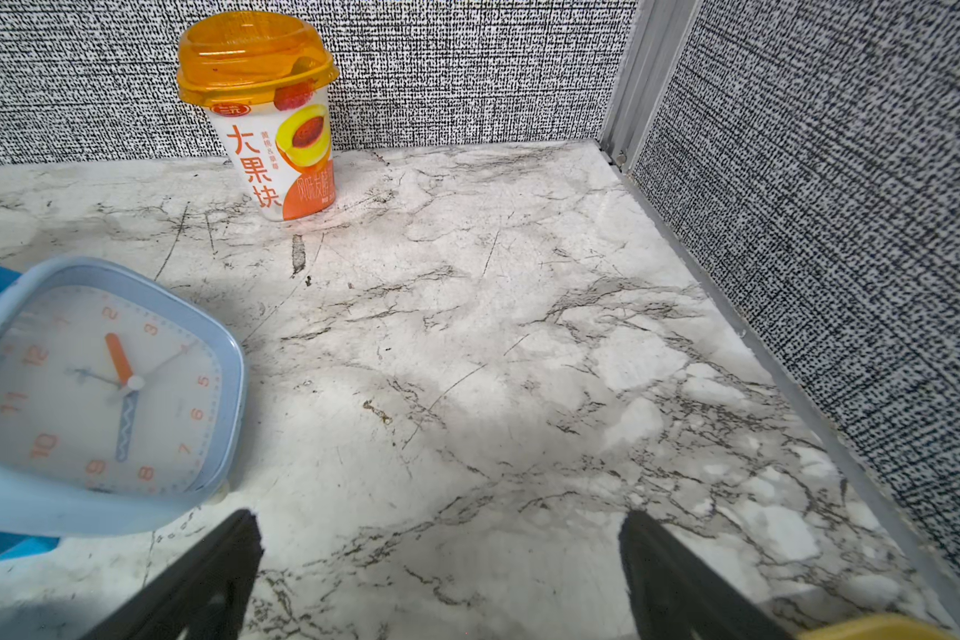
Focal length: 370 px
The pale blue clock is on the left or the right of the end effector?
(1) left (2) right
1
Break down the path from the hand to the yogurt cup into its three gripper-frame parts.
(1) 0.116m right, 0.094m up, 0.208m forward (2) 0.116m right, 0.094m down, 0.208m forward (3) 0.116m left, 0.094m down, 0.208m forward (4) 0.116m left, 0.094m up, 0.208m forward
4
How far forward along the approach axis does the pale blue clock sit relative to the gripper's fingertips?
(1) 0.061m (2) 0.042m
2
